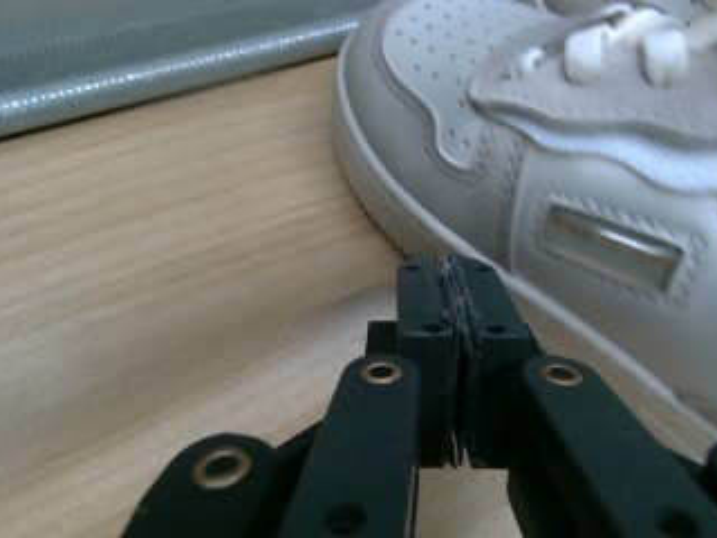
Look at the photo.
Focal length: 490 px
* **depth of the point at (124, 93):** 6 inches
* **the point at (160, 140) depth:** 6 inches
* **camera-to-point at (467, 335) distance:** 3 inches
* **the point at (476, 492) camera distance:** 4 inches
